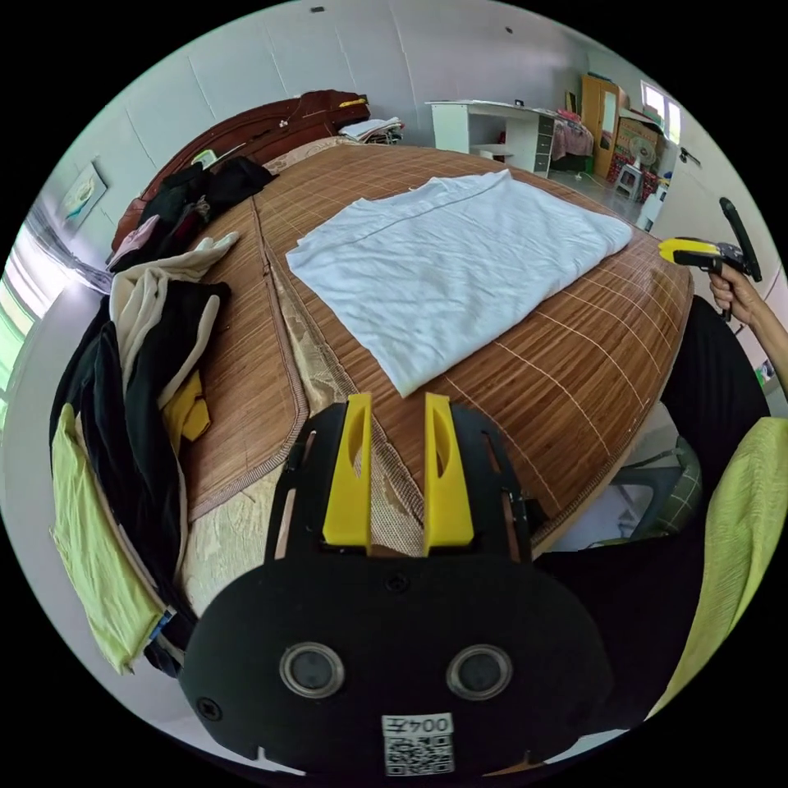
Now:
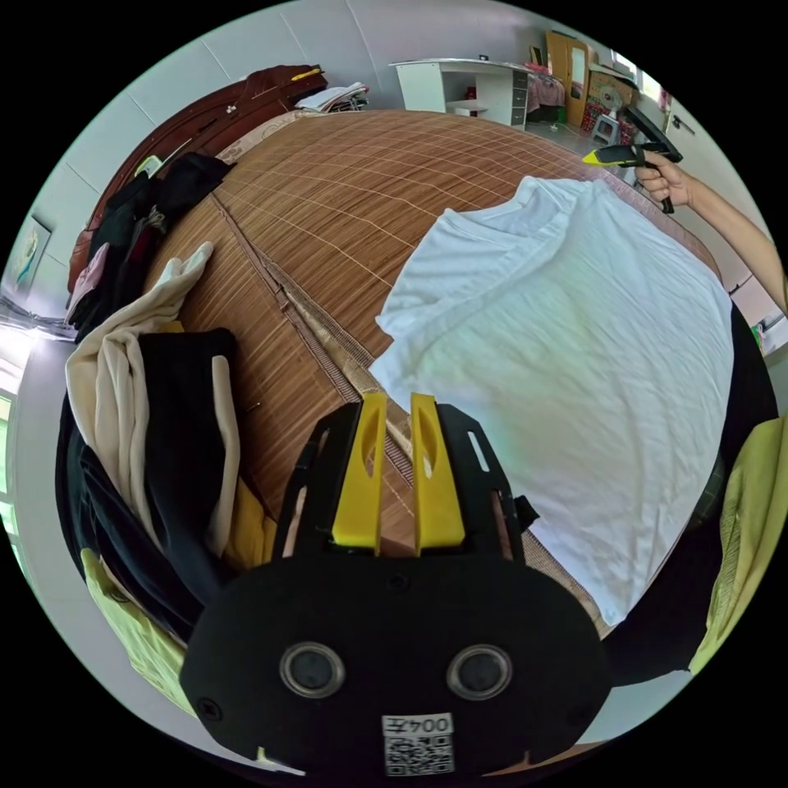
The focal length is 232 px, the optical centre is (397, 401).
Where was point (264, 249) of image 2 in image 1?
[269, 240]
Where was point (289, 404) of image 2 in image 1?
[244, 327]
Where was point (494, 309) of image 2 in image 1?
[385, 268]
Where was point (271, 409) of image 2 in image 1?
[234, 330]
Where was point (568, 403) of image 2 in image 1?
[417, 319]
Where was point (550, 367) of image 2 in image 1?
[411, 298]
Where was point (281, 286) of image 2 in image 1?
[269, 262]
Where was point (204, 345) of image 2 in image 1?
[208, 291]
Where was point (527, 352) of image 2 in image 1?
[396, 290]
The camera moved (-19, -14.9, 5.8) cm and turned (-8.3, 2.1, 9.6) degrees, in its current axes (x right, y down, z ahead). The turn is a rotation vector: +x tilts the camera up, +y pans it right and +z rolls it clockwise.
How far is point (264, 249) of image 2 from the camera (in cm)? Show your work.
Match in image 1: (269, 240)
Lens distortion: too large to triangulate
Depth ≈ 38.2 cm
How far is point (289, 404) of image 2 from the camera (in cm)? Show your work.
Match in image 1: (244, 327)
Lens distortion: too large to triangulate
Depth ≈ 29.2 cm
